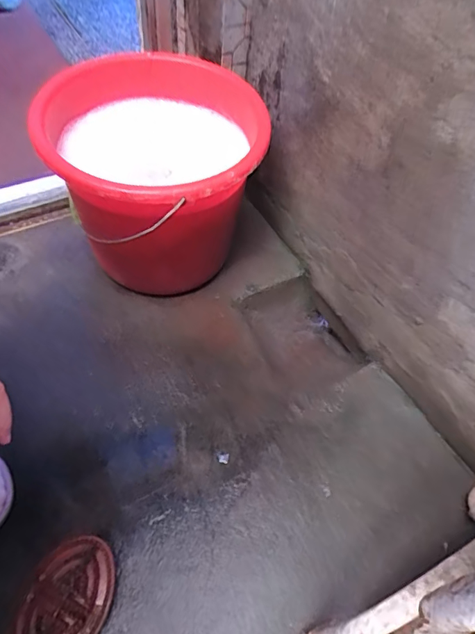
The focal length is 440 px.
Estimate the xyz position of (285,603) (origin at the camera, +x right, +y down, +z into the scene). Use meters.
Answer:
(0.060, 0.357, 0.554)

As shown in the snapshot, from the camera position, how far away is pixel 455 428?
65.5 centimetres

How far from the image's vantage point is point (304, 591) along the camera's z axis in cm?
56.2

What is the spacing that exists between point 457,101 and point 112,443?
620mm

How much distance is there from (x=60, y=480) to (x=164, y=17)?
708 millimetres

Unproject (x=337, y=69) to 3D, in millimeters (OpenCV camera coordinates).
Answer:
(128, -319, 572)

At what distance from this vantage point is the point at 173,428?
68.1 cm

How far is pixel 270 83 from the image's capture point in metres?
0.70

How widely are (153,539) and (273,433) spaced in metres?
0.23

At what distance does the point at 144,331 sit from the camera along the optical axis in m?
0.76

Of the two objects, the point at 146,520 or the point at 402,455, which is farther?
the point at 402,455

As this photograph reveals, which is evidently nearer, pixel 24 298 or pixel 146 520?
pixel 146 520

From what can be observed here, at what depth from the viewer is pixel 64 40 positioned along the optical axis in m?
1.22

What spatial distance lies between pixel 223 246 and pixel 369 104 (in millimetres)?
364

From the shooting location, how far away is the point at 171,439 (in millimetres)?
672

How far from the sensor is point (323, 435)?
69.5 cm

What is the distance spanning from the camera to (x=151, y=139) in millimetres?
725

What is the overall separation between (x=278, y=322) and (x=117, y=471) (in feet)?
1.35

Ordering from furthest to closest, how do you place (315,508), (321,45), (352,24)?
(315,508)
(321,45)
(352,24)

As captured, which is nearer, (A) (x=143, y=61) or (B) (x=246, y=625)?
(B) (x=246, y=625)

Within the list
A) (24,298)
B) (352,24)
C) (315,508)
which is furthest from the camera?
(24,298)

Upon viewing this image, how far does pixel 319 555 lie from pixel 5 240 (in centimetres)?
75.1

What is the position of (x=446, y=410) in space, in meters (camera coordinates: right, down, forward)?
(0.312, 0.139, 0.660)
